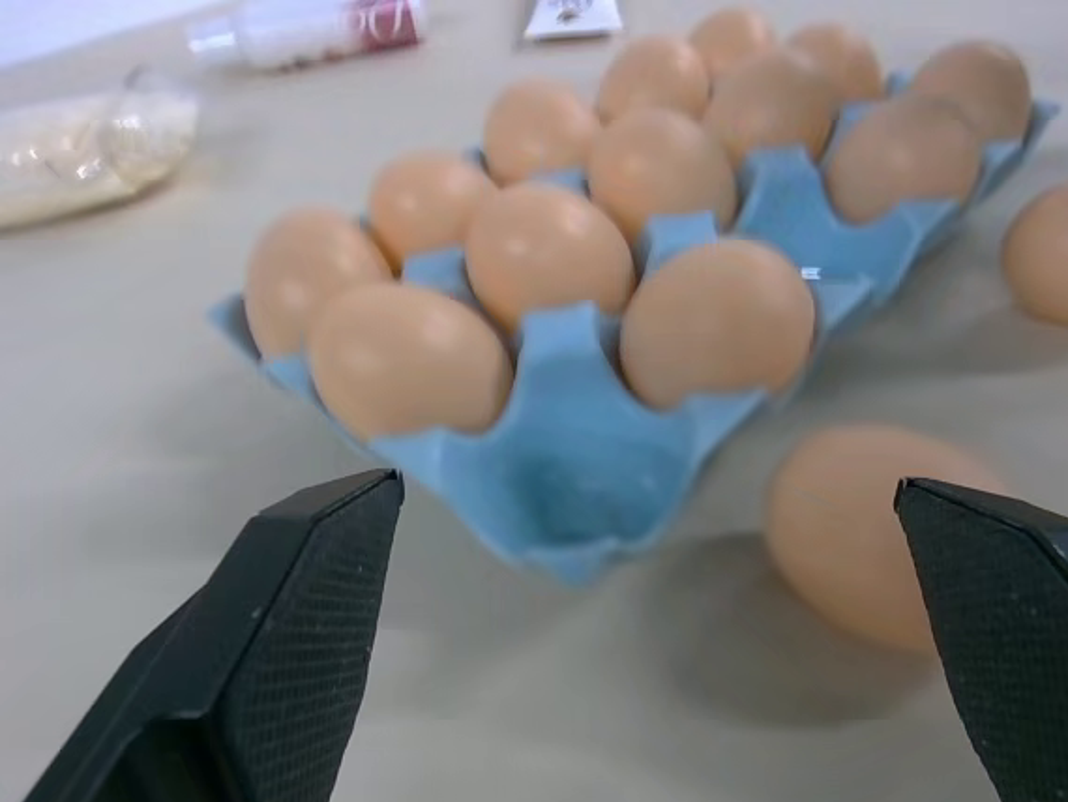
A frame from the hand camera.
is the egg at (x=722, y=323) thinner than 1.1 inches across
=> nope
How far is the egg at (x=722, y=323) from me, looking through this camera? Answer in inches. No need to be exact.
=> Depth: 6 inches.
